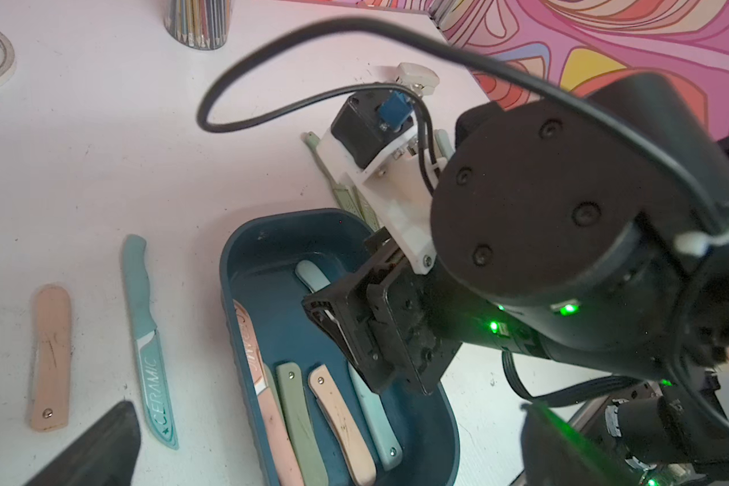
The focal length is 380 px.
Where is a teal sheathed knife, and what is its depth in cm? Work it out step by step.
Location: (150, 345)
Endpoints: (130, 235), (163, 444)
Size in pixels = √((163 - 130)² + (444 - 235)²) = 212 px
Real size ≈ 16.4 cm
Depth = focal length × real size / size in pixels = 380 × 16.4 / 212 = 29.4 cm
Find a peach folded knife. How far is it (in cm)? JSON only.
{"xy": [50, 356], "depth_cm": 28.3}
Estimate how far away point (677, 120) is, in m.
0.099
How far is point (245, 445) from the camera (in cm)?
30.5
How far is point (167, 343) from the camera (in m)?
0.321
